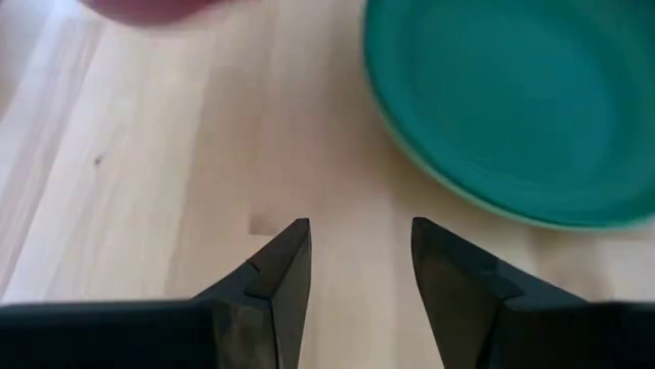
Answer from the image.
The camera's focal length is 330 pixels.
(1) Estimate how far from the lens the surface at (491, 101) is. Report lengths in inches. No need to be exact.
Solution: The surface at (491, 101) appears at a camera distance of 10 inches.
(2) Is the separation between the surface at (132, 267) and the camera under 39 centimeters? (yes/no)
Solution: yes
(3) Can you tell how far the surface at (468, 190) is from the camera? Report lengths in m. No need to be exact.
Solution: From the lens, the surface at (468, 190) is about 0.19 meters away.
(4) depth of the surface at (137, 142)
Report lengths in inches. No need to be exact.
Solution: The z-distance from the camera to the surface at (137, 142) is 9 inches.
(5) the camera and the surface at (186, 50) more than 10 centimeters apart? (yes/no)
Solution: yes
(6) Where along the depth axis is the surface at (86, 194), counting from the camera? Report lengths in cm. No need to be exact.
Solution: Relative to the camera, the surface at (86, 194) sits at a depth of 22 centimeters.
